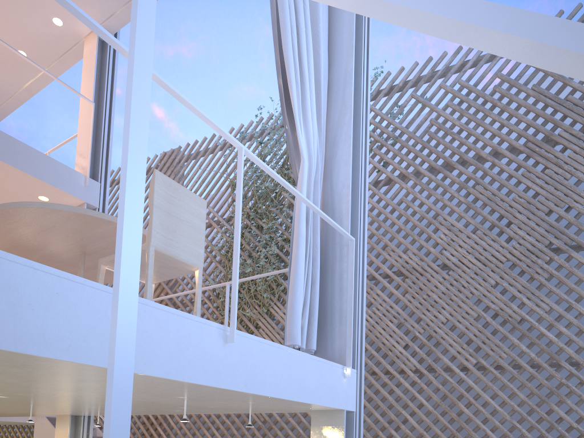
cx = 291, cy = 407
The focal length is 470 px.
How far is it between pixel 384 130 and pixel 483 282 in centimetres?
153

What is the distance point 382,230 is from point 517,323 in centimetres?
241

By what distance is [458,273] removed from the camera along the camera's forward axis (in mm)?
3369

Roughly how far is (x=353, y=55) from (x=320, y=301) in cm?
100

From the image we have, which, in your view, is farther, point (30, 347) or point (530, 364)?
point (530, 364)

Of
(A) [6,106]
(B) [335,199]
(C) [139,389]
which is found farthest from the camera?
(A) [6,106]

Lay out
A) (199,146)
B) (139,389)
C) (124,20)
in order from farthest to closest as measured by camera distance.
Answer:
1. (199,146)
2. (124,20)
3. (139,389)

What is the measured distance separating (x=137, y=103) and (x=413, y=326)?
3384mm

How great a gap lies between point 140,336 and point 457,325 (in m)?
2.81

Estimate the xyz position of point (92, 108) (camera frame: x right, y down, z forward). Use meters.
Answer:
(-1.25, -1.88, 2.95)

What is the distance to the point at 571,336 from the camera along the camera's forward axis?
118 inches

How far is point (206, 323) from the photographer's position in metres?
1.17

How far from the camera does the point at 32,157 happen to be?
2658 millimetres

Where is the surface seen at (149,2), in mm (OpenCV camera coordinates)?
(-110, -312, 361)

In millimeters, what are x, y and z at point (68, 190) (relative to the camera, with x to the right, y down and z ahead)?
(-1347, -1312, 2830)

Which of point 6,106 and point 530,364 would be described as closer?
point 530,364

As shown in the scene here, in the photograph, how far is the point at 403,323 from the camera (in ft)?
11.6

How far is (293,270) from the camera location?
67.1 inches

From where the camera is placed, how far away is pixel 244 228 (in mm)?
4340

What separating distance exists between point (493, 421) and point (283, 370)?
2227mm

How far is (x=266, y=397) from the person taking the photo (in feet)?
4.61

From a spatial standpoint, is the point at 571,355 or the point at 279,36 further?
the point at 571,355

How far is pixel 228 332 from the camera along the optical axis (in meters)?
1.24
